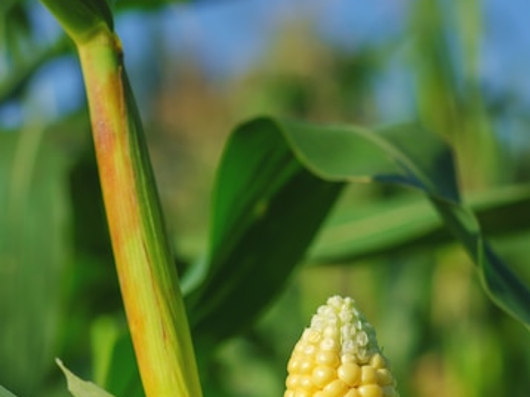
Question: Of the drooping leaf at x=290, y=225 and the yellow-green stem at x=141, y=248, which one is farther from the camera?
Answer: The drooping leaf

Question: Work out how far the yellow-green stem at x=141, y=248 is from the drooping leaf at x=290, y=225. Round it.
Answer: 30 centimeters

